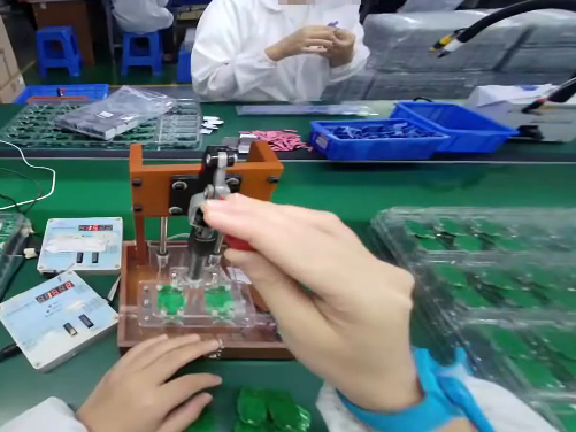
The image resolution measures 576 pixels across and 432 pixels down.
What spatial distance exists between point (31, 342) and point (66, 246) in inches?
6.96

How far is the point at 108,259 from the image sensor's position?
1.493 ft

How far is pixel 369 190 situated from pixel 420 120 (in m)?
0.24

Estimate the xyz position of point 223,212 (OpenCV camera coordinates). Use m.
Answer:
(-0.026, -0.002, 0.166)

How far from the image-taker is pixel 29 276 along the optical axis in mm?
430

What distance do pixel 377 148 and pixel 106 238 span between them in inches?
22.56

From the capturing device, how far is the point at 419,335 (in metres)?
0.56

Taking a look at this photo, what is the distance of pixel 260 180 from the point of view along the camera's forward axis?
317 millimetres

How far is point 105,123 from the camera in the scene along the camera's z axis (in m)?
0.75

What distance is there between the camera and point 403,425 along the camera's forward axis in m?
0.22

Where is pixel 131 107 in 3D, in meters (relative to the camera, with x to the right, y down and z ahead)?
(-0.380, -0.386, 0.882)

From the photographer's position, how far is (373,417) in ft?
0.71

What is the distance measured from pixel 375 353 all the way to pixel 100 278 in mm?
412

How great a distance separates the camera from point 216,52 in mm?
953

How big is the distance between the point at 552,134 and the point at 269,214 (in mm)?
1028

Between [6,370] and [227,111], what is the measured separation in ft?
3.06

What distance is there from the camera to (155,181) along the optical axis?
0.931 feet

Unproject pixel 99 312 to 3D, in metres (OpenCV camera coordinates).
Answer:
(-0.207, 0.158, 0.387)
